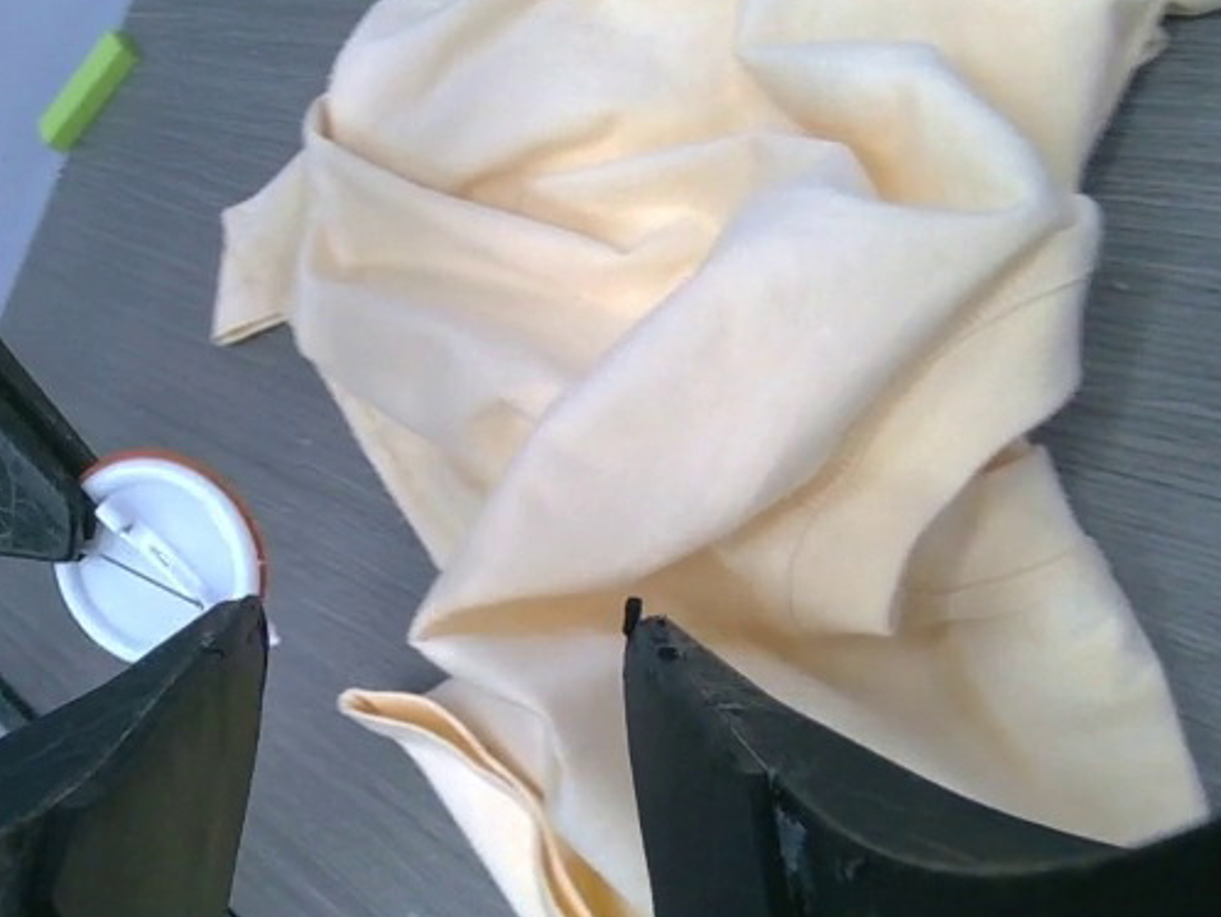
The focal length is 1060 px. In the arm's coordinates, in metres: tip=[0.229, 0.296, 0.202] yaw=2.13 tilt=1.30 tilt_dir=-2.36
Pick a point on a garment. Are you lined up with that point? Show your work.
Garment: pixel (665, 239)
Spot straight below the gripper: (863, 763)
Offset right in the picture ≈ -0.027 m
Offset up in the picture ≈ 0.155 m
Picture right, in the arm's axes = (cos(yaw), sin(yaw)) = (cos(2.13), sin(2.13)) = (-0.531, 0.848)
Picture up, in the arm's axes = (-sin(yaw), cos(yaw)) = (-0.848, -0.531)
Move = offset right × picture right + offset up × picture up = -0.027 × (-0.531, 0.848) + 0.155 × (-0.848, -0.531) = (-0.117, -0.105) m
New position = tip + move = (0.229, 0.296) + (-0.117, -0.105) = (0.112, 0.191) m
Length of the move = √((-0.117)² + (-0.105)²) = 0.157 m
Lined up (within 0.02 m)? 0.157 ≥ 0.02, so no
